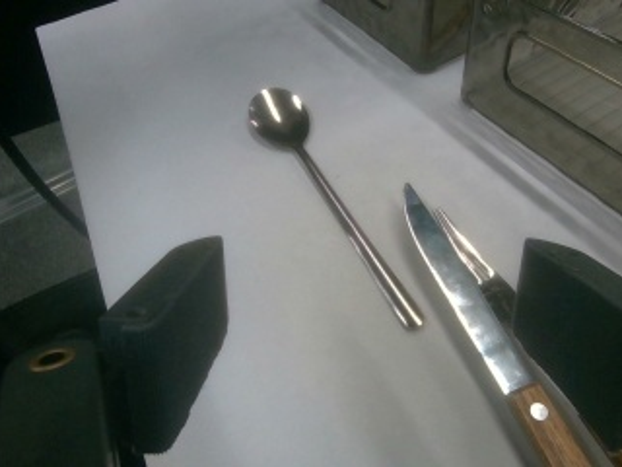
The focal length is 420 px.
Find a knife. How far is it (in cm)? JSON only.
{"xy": [537, 413], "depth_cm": 14.9}
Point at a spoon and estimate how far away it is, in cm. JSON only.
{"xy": [278, 117], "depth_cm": 26.8}
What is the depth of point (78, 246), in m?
1.067
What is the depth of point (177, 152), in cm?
27.4
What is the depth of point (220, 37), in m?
0.348
